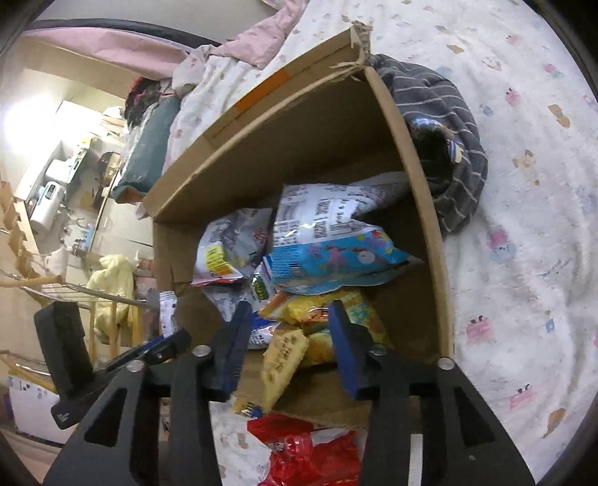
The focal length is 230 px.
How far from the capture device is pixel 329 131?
5.45 inches

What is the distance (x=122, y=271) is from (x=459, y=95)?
2389 mm

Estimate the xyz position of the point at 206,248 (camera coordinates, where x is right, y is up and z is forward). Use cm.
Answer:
(-8.1, 0.0, 21.5)

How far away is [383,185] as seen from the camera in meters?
0.13

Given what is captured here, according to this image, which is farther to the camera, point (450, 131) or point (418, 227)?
point (418, 227)

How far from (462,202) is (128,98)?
121.5cm

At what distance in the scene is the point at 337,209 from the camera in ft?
0.42

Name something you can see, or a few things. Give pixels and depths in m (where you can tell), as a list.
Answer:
- blue snack bag (333, 262): 0.136 m
- yellow packet (284, 366): 0.131 m
- red wrapper (314, 452)
- bed (523, 224)

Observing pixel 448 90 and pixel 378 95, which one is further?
pixel 448 90

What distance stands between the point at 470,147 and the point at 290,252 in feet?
0.49

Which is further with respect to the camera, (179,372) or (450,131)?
(450,131)

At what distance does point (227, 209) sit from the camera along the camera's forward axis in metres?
0.26

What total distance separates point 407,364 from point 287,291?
0.396 ft

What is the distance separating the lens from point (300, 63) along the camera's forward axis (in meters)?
0.22

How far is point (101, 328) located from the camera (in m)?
1.50

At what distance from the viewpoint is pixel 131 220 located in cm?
214.9

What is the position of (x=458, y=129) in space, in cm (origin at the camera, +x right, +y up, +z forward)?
(12.0, 8.5, 11.4)

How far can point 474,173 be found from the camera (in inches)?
4.31
